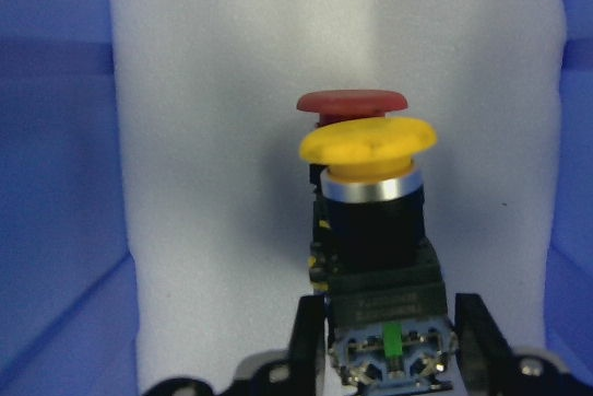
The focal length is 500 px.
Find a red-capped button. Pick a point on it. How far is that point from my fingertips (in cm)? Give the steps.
Where the fingertips would meet: at (390, 326), depth: about 16.0 cm
Red-capped button: at (341, 104), depth: about 17.0 cm
Forward = object depth - fingertip depth = 17.0 - 16.0 = 1.0 cm
Right of the fingertips: about -1.6 cm
Down from the fingertips: about -7.1 cm
Distance = sqrt(forward^2 + right^2 + down^2) = sqrt(1.0^2 + (-1.6)^2 + (-7.1)^2) = 7.3 cm
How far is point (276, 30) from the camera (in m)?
0.20
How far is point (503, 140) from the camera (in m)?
0.21
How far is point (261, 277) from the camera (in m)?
0.22
